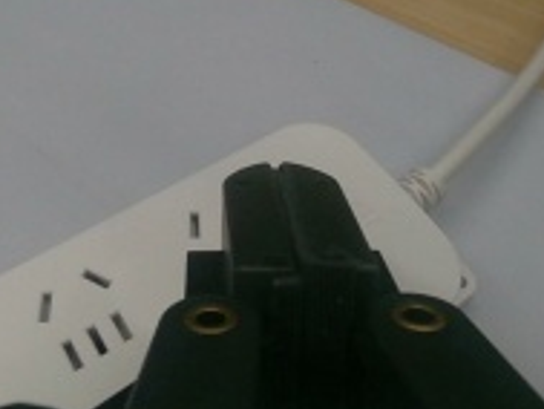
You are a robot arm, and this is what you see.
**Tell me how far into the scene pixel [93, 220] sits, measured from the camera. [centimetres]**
20

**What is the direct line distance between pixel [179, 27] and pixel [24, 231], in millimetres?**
105

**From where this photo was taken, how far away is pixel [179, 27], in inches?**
10

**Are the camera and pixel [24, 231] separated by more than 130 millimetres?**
yes

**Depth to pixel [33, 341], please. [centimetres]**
14

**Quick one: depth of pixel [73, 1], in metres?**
0.25

